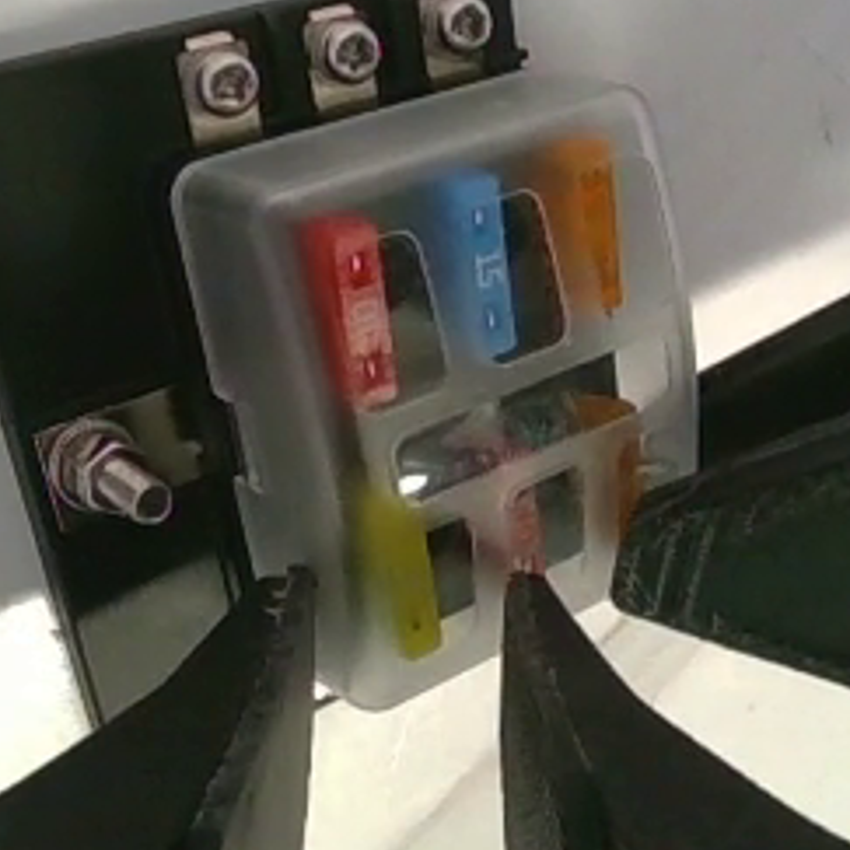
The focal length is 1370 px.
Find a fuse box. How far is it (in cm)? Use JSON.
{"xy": [431, 281], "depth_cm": 13.9}
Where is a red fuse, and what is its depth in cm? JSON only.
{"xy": [341, 246], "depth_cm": 13.1}
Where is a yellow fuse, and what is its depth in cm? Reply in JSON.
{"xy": [393, 543], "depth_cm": 14.2}
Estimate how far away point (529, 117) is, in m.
0.145
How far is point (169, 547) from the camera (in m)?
0.155
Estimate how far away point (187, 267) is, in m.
0.144
